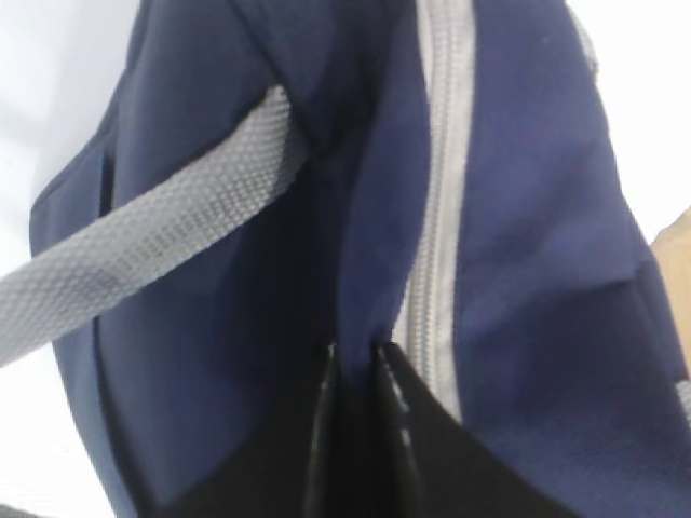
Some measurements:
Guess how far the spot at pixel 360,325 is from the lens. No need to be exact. 11 centimeters
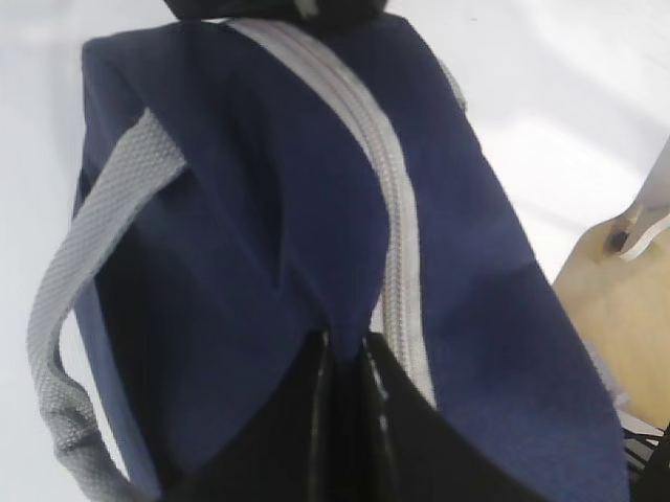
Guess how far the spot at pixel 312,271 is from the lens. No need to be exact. 11 centimeters
